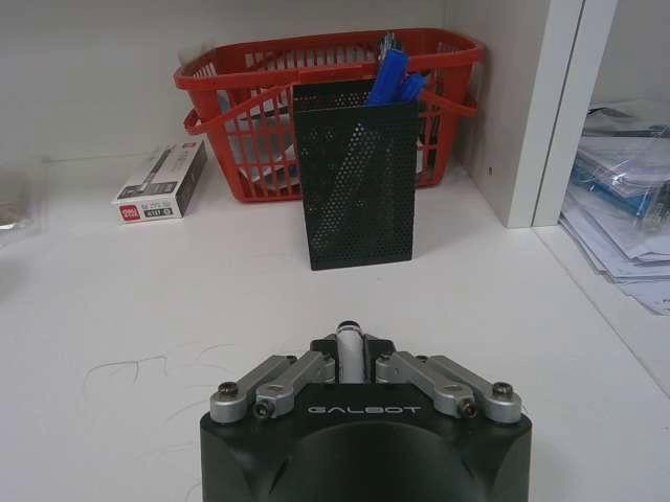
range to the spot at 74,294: 28.7 centimeters
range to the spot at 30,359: 23.8 centimeters
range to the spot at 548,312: 23.7 centimeters
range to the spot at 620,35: 45.2 centimeters
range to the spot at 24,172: 45.9 centimeters
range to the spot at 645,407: 18.5 centimeters
